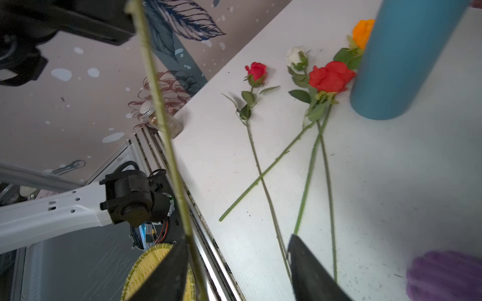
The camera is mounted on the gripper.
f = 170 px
**Tell me how to nudge the arm so it's aiming right at the tall blue cylindrical vase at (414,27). Report lengths in inches. Answer in JSON. Use signs: + is right and down.**
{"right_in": 7.8, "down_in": -4.5}

**With 3 in more along my pointing direction, would I still be short of the tall blue cylindrical vase? Answer in JSON.**
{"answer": true}

**Do we move right or left to line up with the spice jar? Answer in JSON.**
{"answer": "left"}

**Robot, how far forward along the gripper's pointing direction is the spice jar from your fingertips in inches? Answer in JSON.**
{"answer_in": 14.6}

